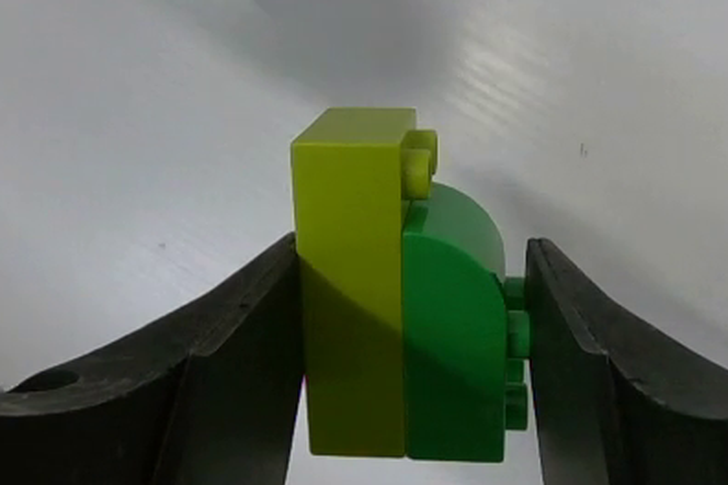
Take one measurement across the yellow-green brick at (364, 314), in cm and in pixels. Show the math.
Real size ≈ 6.8 cm
Opposite edges: (364, 109), (364, 454)
Size in the image = 454 − 109 = 345 px
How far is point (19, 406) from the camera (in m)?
0.061
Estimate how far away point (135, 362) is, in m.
0.082
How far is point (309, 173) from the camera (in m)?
0.126
